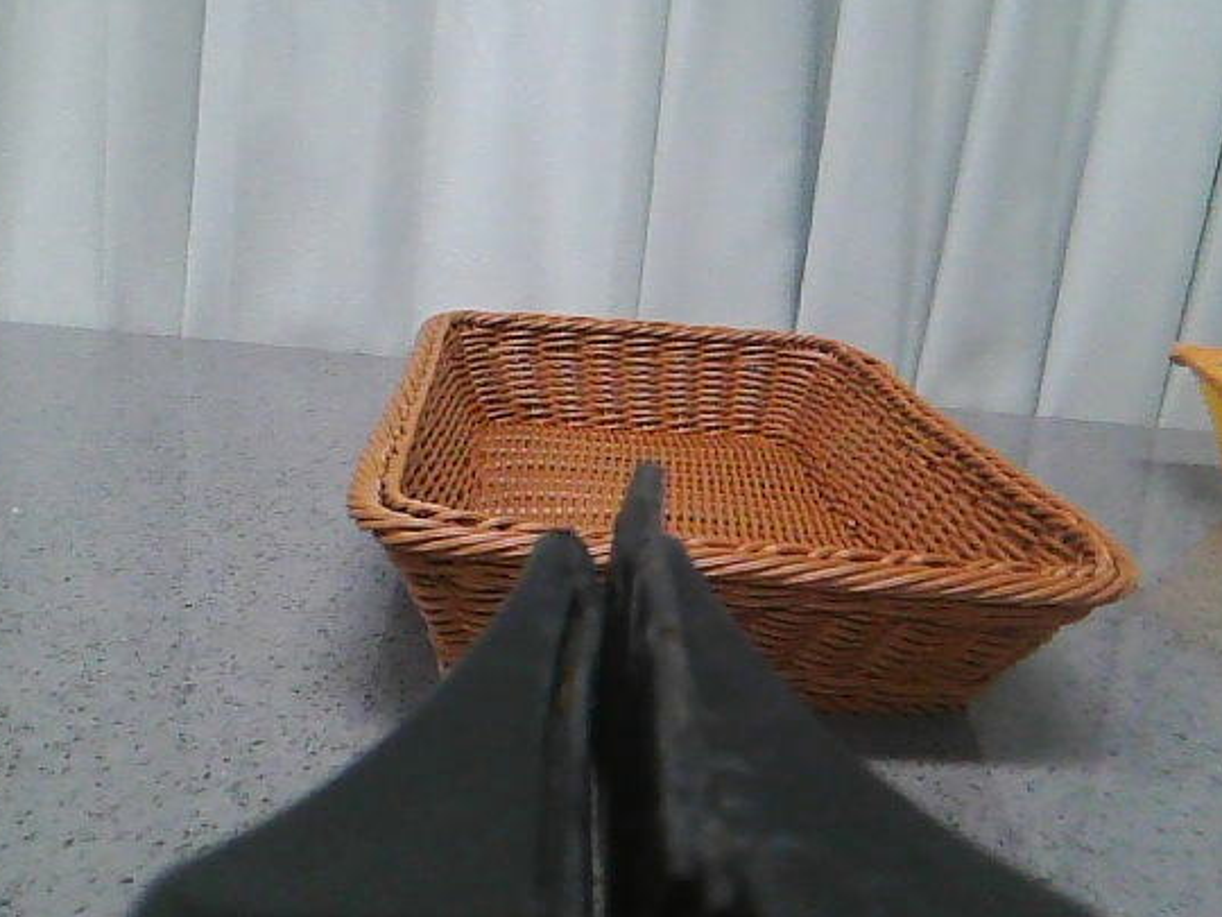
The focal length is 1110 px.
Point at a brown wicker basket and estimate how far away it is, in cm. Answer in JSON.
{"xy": [885, 558], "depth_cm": 31.9}
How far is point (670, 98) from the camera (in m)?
0.755
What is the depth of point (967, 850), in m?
0.065
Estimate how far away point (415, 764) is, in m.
0.073
